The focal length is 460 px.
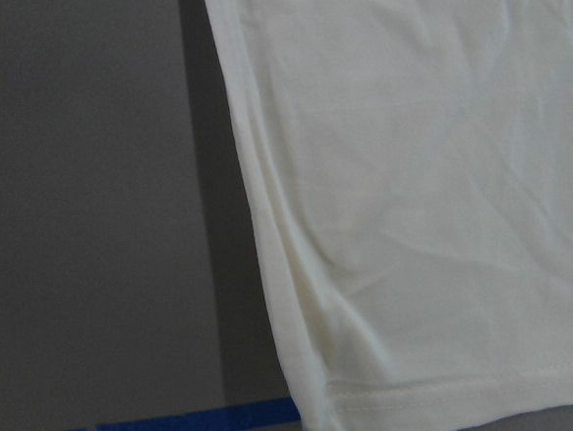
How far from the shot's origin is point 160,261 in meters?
0.171

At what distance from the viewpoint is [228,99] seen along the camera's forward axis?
0.580 ft

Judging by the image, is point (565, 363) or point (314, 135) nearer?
point (314, 135)

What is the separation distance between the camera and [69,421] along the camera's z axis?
164 mm

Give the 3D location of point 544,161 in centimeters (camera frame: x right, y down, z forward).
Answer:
(11.7, -2.4, 20.8)

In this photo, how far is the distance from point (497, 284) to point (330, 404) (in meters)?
0.089

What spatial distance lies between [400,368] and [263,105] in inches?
4.71

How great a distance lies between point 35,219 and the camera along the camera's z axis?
0.534 feet

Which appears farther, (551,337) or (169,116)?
(551,337)

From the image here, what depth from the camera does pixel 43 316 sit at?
0.533 ft

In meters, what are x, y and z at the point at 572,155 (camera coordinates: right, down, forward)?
(0.132, -0.027, 0.211)

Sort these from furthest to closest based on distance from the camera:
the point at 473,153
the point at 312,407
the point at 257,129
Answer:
the point at 473,153 → the point at 257,129 → the point at 312,407

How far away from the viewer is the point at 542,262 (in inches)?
8.15

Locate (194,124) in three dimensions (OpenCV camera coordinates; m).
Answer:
(-0.035, -0.035, 0.175)

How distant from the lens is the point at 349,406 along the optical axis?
0.602 ft

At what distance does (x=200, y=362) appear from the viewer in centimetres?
17.4

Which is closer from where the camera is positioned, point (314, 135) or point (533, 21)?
point (314, 135)

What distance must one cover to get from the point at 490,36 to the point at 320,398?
0.168 meters

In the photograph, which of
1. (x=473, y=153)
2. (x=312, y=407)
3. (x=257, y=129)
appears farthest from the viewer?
(x=473, y=153)

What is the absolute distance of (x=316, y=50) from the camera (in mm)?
185

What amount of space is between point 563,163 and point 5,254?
235 millimetres

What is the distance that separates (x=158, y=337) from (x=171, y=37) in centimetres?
11.3
